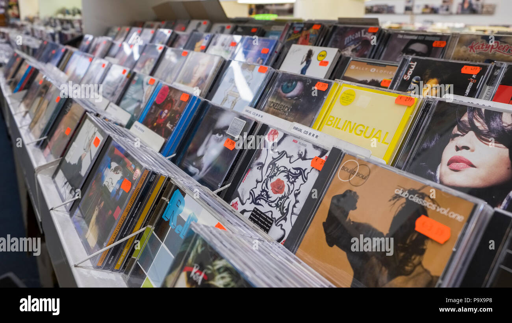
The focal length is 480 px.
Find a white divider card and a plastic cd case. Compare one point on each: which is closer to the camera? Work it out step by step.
White divider card: at (326, 139), depth ≈ 53.2 cm
Plastic cd case: at (387, 232), depth ≈ 39.7 cm
Comparison: 39.7 < 53.2
Answer: plastic cd case
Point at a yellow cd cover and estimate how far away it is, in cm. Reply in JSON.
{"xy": [368, 119], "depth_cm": 56.9}
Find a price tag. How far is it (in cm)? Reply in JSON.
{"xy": [433, 229], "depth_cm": 37.3}
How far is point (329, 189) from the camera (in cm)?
45.2
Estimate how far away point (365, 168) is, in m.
0.432
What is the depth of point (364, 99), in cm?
58.2
